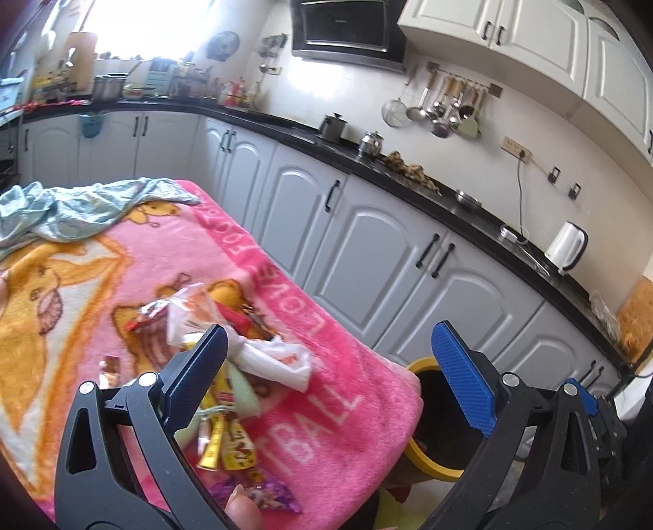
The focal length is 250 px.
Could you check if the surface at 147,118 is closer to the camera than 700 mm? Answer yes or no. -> no
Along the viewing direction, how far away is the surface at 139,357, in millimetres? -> 209 mm from the camera.
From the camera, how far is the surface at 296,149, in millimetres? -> Depth: 967 mm.
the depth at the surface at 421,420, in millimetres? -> Looks like 514 mm.
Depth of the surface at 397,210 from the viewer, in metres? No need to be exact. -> Approximately 0.79 m.
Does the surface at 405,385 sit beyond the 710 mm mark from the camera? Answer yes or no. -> no
